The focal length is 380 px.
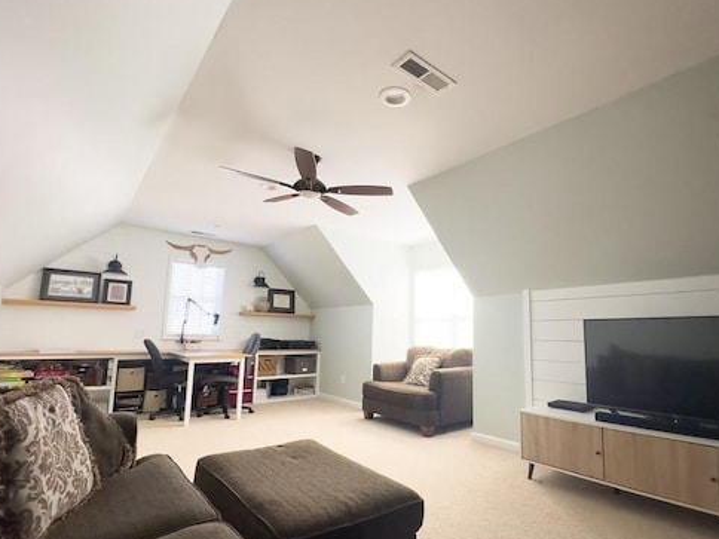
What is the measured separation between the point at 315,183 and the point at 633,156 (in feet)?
7.18

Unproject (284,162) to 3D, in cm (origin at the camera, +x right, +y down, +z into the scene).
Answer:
(-59, -87, 327)

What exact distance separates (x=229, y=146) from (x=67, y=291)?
3468mm

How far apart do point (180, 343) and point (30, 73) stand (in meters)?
4.65

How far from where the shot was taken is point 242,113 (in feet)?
8.50

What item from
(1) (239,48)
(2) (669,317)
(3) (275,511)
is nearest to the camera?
(3) (275,511)

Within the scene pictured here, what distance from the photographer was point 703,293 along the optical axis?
7.65 feet

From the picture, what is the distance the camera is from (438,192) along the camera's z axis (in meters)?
3.32

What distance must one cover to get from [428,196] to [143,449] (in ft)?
11.3

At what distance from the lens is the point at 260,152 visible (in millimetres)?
3119

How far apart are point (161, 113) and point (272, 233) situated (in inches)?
121

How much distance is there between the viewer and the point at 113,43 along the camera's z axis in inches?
66.7

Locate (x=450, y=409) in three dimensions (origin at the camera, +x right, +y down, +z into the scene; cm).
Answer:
(103, 155, 400)

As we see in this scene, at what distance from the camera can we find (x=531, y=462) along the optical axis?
267cm

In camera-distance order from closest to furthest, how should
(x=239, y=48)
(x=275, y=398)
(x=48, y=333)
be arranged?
(x=239, y=48)
(x=48, y=333)
(x=275, y=398)

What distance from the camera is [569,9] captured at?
4.96ft

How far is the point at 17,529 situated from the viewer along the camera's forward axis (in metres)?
1.12

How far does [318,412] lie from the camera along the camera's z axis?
5.25 m

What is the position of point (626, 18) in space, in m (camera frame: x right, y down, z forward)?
(1.13, -1.06, 1.52)

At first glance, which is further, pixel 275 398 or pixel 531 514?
pixel 275 398

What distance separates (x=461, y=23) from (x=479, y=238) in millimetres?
2010

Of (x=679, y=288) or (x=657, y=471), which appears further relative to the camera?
(x=679, y=288)

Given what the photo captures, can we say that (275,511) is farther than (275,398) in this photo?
No
